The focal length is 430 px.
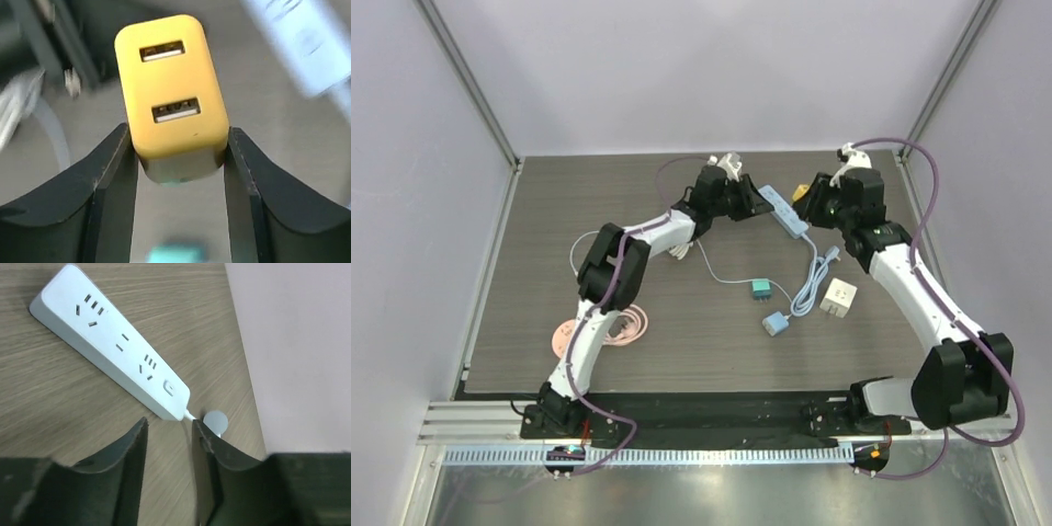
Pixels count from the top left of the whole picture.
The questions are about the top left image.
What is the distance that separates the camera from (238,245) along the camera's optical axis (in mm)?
111

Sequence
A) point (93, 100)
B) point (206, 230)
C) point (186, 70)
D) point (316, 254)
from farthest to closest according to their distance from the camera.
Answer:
point (93, 100)
point (206, 230)
point (186, 70)
point (316, 254)

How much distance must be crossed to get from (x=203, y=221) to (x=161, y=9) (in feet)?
0.598

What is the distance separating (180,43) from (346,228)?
0.084 meters

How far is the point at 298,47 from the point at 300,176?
10.0 centimetres

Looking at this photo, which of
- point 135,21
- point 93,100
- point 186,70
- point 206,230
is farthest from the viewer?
point 93,100

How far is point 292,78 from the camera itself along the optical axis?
344mm

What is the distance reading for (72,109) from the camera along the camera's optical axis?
0.423m

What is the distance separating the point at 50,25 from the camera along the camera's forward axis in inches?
9.41

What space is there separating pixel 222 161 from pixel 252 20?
0.261 m

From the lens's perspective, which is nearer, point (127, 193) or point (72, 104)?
point (127, 193)

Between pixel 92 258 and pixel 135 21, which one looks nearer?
pixel 92 258

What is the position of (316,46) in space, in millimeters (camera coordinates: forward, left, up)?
(312, -105, 63)

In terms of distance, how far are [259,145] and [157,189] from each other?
0.321 feet

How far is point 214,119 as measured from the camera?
0.367ft

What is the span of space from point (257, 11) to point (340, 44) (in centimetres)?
7.0

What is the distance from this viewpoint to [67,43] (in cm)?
24.0

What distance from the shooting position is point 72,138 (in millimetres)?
421

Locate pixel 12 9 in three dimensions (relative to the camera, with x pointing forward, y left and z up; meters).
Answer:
(0.237, 0.091, 0.069)

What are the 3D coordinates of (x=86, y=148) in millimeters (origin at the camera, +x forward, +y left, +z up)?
(414, 83, -15)

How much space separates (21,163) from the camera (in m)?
0.442

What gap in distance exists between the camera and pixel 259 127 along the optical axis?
35.1 cm
